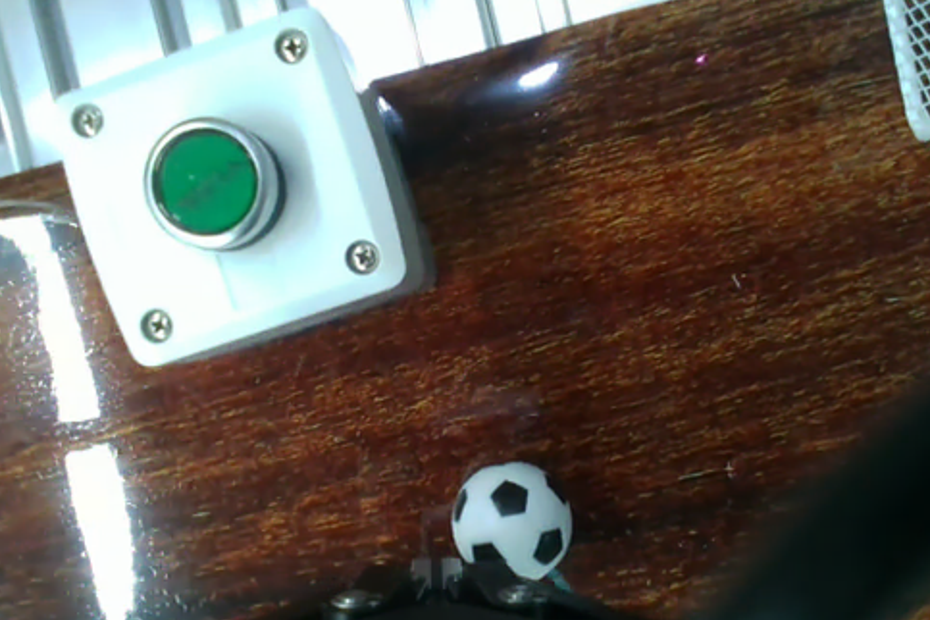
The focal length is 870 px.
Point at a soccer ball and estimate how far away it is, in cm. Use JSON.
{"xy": [513, 513], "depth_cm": 24.6}
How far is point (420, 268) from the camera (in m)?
0.235
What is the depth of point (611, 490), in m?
0.276
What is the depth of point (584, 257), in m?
0.274
